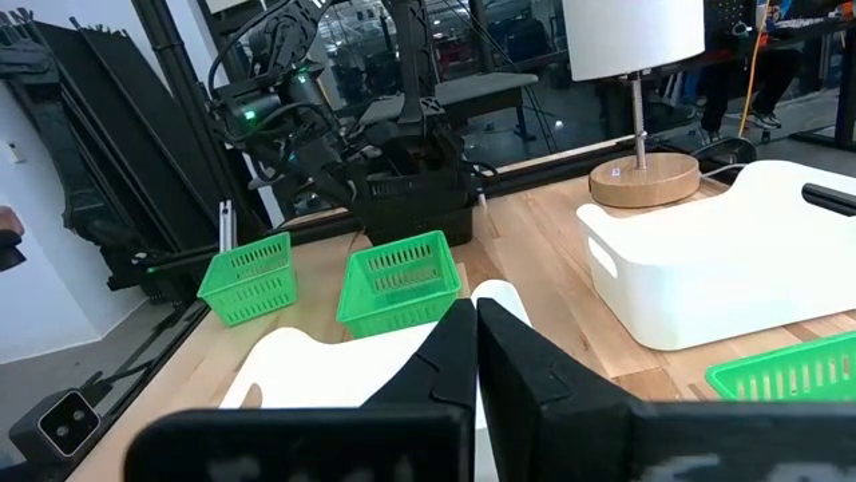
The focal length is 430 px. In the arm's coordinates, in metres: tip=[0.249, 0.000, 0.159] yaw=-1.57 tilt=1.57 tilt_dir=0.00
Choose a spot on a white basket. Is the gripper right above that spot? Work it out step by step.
White basket: pixel (335, 368)
Going straight down, the gripper lands: below the picture
Error right in the picture ~ -0.136 m
Error up in the picture ~ 0.207 m
Picture right, in the arm's axes = (cos(yaw), sin(yaw)) = (cos(-1.57), sin(-1.57)) = (0.001, -1.000)
Picture up, in the arm's axes = (-sin(yaw), cos(yaw)) = (1.000, 0.001)
Move = error right * picture right + error up * picture up = -0.136 * (0.001, -1.000) + 0.207 * (1.000, 0.001) = (0.207, 0.136) m
Target = tip + move = (0.249, 0.000) + (0.207, 0.136) = (0.456, 0.136) m
Length of the move = sqrt(0.207**2 + 0.136**2) = 0.248 m
Lined up (within 0.02 m)? 0.248 >= 0.02, so no
